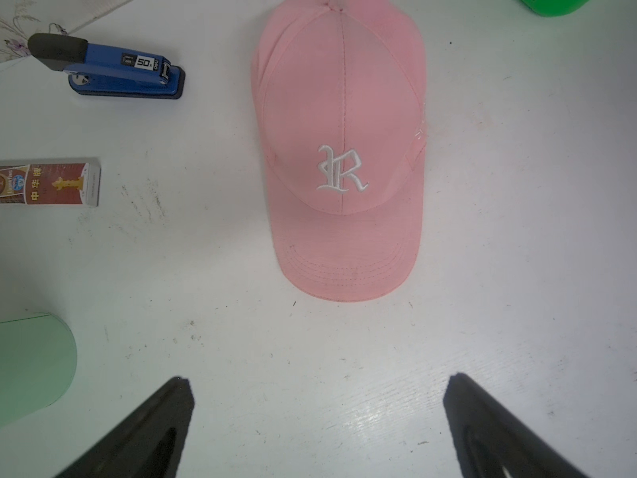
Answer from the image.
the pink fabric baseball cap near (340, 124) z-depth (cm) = 19.7
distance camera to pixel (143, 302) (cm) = 31.6
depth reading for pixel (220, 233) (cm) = 31.0
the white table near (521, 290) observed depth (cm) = 26.6
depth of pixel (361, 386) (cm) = 27.8
